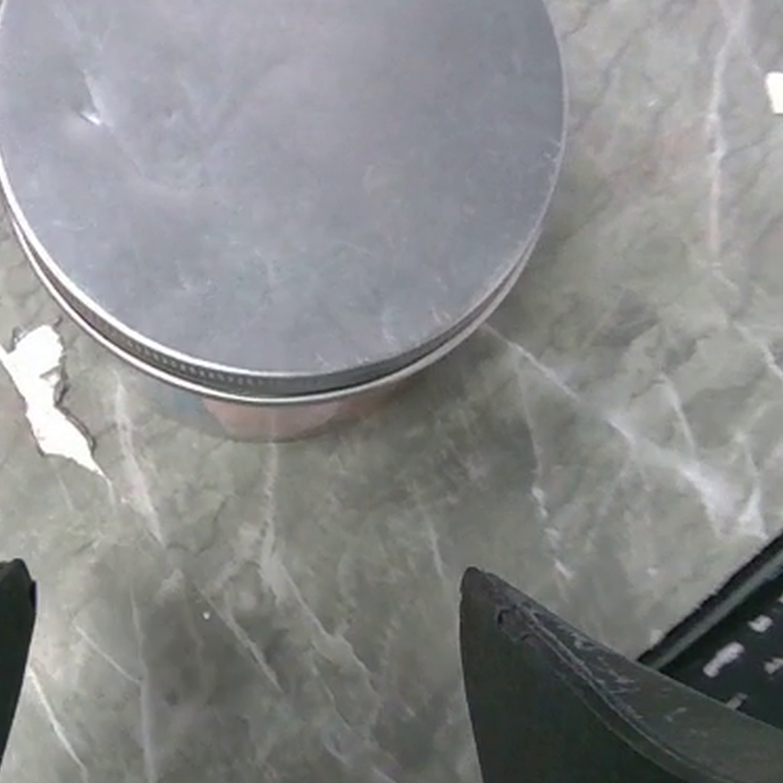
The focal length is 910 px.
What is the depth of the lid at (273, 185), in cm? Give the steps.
Physical span ~ 7.6 cm
Edge pixels: (3, 185), (553, 185)
Span in the image = 553 - 3 = 550 px
Depth = focal length * physical span / span in the image = 910 * 7.6 / 550 = 12.6 cm
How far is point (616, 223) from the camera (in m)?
0.20
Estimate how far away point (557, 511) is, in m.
0.19
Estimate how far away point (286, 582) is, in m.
0.19
